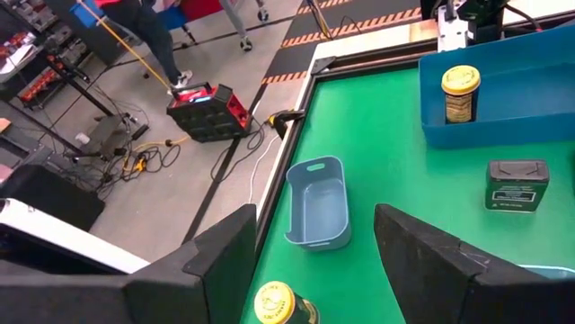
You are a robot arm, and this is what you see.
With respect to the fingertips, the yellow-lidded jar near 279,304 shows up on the left side of the frame.
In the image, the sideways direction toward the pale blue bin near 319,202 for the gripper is right.
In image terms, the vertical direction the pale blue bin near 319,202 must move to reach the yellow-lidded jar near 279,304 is down.
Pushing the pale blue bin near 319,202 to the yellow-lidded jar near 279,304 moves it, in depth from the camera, closer
